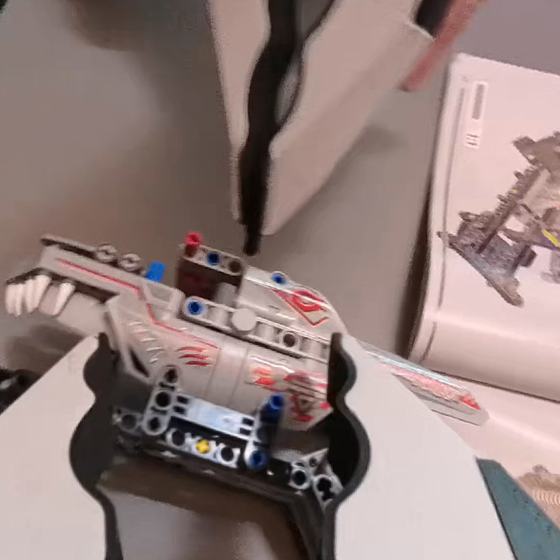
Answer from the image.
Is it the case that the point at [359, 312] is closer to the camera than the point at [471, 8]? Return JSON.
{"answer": false}

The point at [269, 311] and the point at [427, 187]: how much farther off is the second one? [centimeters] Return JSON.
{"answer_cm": 11.4}

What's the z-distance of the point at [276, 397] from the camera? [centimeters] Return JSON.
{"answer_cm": 16.3}

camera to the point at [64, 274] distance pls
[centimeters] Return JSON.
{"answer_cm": 17.0}

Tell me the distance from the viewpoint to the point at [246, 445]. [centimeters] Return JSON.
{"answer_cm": 15.8}

